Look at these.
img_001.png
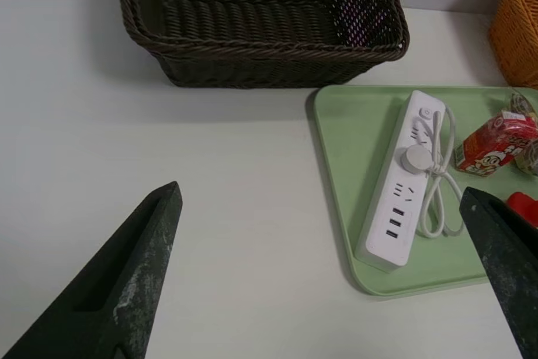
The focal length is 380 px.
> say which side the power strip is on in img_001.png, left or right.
right
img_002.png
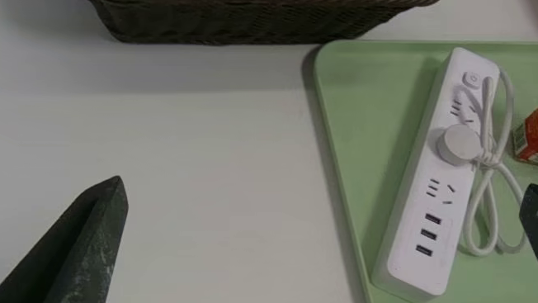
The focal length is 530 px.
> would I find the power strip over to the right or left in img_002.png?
right
